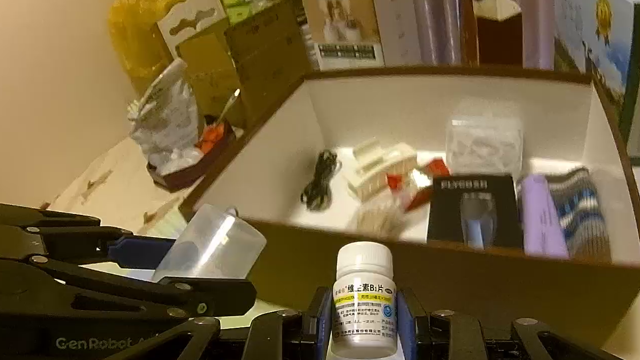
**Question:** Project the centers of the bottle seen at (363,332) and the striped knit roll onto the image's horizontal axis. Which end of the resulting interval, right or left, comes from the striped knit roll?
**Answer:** right

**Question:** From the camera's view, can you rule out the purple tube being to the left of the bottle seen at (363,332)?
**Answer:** yes

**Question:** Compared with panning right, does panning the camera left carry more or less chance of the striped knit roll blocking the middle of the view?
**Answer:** less

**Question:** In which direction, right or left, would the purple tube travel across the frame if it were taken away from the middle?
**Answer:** right

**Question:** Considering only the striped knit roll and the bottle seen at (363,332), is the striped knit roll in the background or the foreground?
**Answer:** the background

